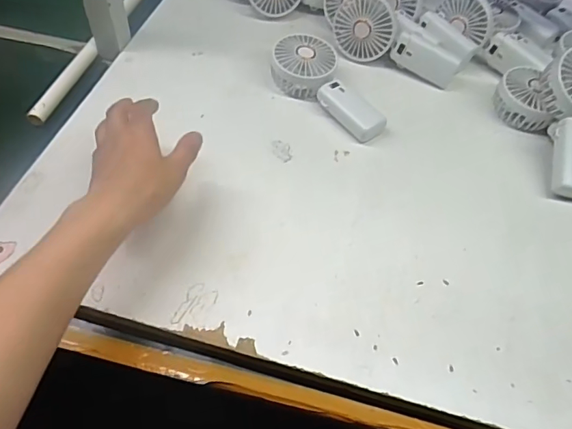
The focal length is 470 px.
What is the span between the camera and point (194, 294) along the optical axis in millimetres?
457

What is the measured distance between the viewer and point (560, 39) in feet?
2.440

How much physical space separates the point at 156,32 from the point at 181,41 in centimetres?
4.8

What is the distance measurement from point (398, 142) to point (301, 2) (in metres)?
0.311

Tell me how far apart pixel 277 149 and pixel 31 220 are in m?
0.294

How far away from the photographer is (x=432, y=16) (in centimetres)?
72.2

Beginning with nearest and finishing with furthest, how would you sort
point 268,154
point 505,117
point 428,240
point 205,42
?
1. point 428,240
2. point 268,154
3. point 505,117
4. point 205,42

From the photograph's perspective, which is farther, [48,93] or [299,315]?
[48,93]

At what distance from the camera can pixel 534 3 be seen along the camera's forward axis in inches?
31.80

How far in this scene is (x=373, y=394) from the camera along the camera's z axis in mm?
414

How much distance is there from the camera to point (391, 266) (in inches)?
19.61

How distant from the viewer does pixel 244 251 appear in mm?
494

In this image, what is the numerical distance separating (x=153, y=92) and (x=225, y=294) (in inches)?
13.09

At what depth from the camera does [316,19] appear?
785 mm

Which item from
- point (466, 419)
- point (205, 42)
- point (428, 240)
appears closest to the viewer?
point (466, 419)

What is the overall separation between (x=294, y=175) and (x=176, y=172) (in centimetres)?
17.5

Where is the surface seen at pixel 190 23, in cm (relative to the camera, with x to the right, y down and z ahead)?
(-15.3, -30.5, 75.4)

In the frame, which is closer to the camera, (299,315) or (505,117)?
(299,315)

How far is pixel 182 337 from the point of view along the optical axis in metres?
0.433

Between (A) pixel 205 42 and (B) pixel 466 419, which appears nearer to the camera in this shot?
(B) pixel 466 419

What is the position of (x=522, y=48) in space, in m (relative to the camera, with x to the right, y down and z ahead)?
(0.355, -0.248, 0.715)

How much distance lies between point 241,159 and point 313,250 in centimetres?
15.4

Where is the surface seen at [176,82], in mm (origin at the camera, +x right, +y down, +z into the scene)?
(-154, -185, 661)
